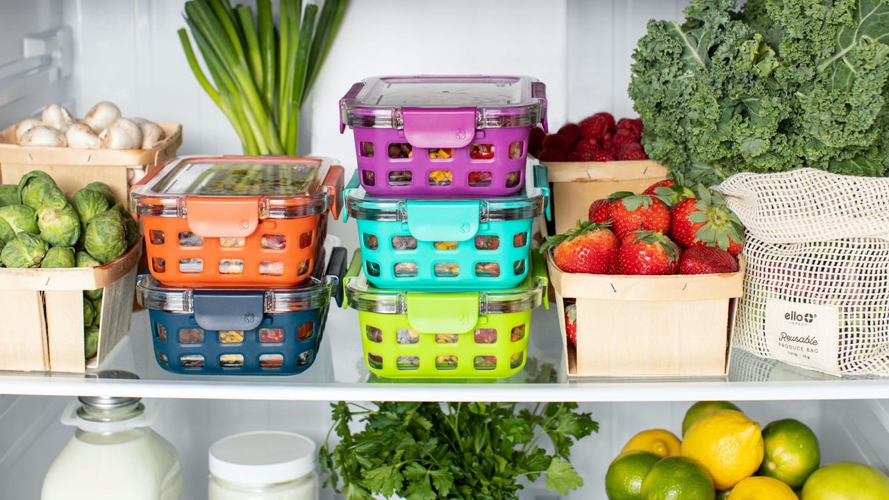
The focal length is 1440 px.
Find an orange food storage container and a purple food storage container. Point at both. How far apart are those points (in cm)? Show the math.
Orange food storage container: pixel (237, 219), depth ≈ 114.3 cm
Purple food storage container: pixel (443, 135), depth ≈ 113.4 cm
Gap in the image plane ≈ 17.7 cm
Depth gap = 114.3 - 113.4 = 0.9 cm
Distance = √(gap in the image plane² + depth gap²) = √(17.7² + 0.9²) = 17.7 cm
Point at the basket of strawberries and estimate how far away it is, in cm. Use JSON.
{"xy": [648, 283], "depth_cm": 113.7}
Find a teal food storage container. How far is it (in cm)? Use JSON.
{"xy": [446, 237], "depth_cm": 114.2}
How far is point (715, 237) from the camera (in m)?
1.170
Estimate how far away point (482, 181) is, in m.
1.167
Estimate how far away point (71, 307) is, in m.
1.170
